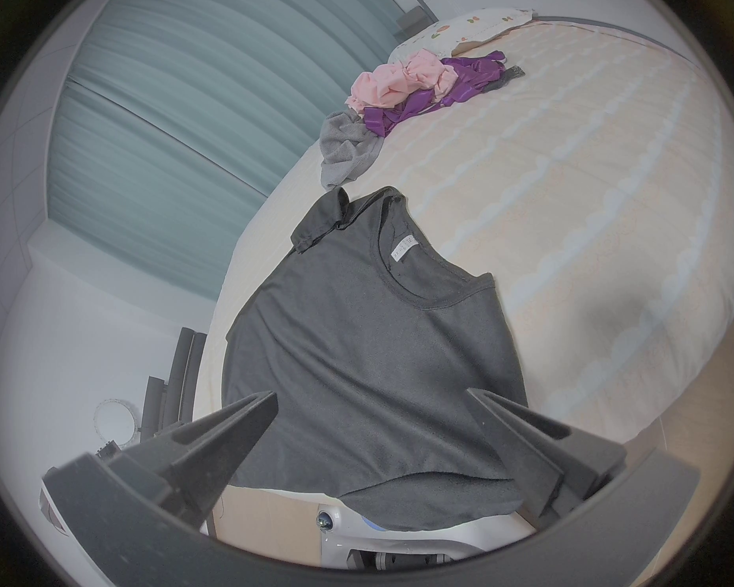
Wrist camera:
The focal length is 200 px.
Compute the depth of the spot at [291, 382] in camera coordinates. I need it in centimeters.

Around 26.1 centimeters

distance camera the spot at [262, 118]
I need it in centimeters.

Around 103.0 centimeters

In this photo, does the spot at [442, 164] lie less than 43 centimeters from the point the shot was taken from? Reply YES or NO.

YES

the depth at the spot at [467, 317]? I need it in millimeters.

Around 145 millimeters

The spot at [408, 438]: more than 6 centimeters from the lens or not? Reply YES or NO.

YES

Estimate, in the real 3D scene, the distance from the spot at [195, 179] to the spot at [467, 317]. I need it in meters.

Around 1.990 meters

